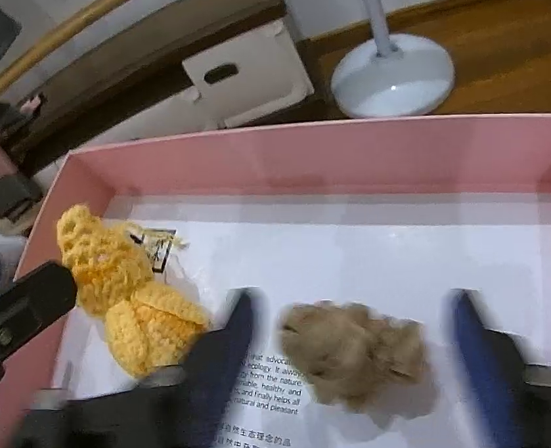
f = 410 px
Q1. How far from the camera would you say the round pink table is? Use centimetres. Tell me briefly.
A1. I don't see the round pink table anywhere in the frame.

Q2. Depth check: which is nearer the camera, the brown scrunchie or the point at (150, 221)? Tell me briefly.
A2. Looks like the brown scrunchie.

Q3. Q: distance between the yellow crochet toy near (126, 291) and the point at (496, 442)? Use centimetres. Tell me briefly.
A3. It's about 16.6 centimeters.

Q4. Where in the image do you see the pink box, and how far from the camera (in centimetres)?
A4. (329, 140), 16.7 centimeters

